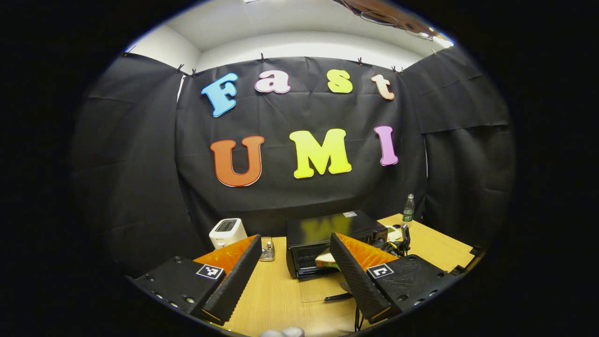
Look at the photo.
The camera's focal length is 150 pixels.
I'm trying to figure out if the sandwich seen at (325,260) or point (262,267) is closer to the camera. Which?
The sandwich seen at (325,260)

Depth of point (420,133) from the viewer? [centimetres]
86.8 centimetres

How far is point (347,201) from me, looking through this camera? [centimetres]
80.5 centimetres

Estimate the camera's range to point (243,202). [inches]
29.3 inches

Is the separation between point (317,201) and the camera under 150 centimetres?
Yes

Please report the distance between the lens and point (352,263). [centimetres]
8.1 centimetres

